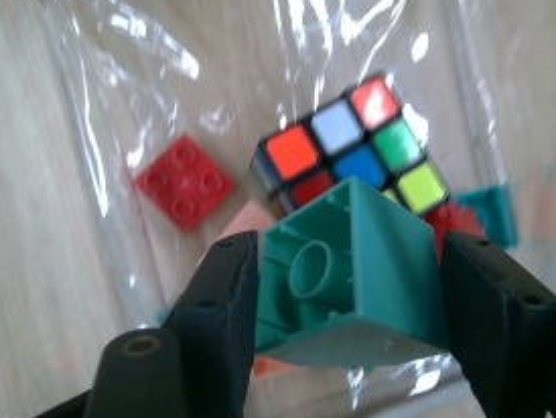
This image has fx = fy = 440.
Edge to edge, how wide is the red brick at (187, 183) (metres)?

Approximately 0.032 metres.

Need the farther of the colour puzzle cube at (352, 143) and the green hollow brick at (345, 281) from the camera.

The colour puzzle cube.

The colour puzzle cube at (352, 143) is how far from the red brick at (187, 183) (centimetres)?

Approximately 7.4 centimetres.

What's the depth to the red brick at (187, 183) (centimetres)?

Approximately 18.8 centimetres.

